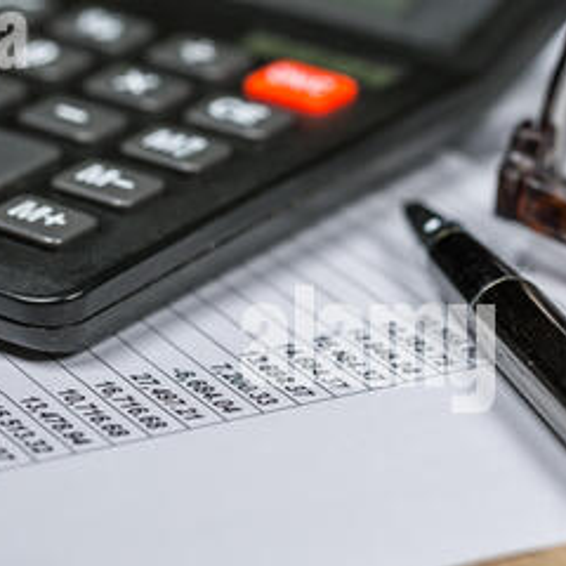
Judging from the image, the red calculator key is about 20 mm long.
